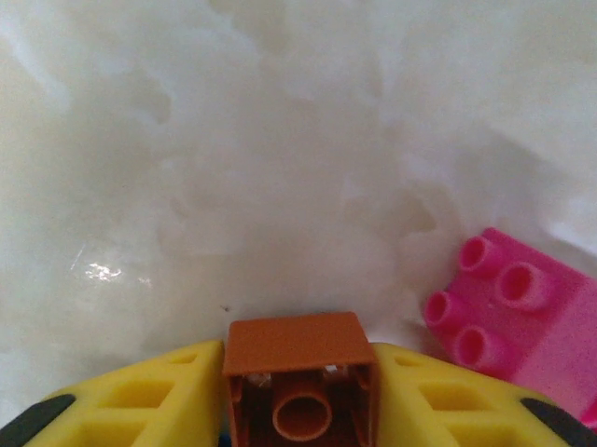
In a horizontally mirrored copy of this shot, the orange-brown lego seen at (301,372) sits on which side of the pink brick seen at (515,317), right or left? Answer in JSON. Answer: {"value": "right"}
If a detector's box for the pink brick seen at (515,317) landed squarely on the orange-brown lego seen at (301,372), is the box displaced to the left or right of where it belongs? Answer in JSON. Answer: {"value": "left"}
